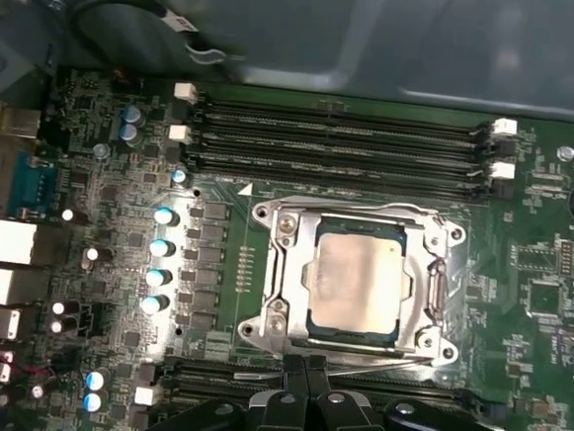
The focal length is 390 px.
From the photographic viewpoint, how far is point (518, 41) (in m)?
0.143

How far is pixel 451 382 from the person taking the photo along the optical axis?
181 millimetres

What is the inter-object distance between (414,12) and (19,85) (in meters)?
0.167

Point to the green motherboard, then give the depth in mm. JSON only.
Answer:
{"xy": [547, 307], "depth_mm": 187}

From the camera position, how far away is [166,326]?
0.592ft

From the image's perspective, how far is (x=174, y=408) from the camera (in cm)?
16.6

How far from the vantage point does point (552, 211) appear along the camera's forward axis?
0.193 metres

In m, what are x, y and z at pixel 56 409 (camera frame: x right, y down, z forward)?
(-0.105, 0.089, 0.174)

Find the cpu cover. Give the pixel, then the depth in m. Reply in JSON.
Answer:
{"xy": [434, 282], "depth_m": 0.181}

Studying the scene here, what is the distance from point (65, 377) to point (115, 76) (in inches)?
5.76

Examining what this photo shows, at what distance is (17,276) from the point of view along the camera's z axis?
157 millimetres

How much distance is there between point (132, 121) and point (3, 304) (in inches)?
3.89

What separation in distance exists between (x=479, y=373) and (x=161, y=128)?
0.191 meters

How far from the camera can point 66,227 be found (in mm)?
181

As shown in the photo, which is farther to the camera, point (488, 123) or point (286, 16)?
point (488, 123)

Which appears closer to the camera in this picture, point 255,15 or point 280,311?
point 255,15

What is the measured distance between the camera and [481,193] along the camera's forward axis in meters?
0.183

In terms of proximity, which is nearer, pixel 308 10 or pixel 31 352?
pixel 308 10

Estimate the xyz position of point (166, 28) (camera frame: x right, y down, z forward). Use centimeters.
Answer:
(-4.9, -7.6, 15.8)
